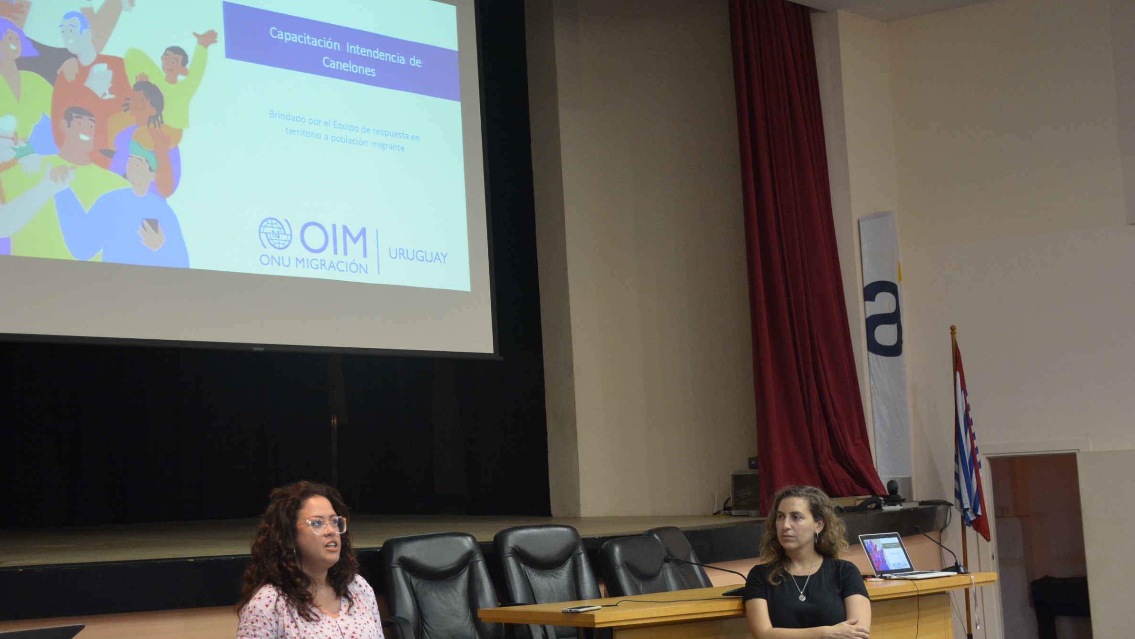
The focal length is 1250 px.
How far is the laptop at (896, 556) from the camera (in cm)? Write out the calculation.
Opposite edges: (859, 534), (957, 572)
True size ≈ 38.7 cm
Size in pixels = √((957 − 859)² + (572 − 534)²) = 105 px
Depth = focal length × true size / size in pixels = 1250 × 38.7 / 105 = 460.7 cm
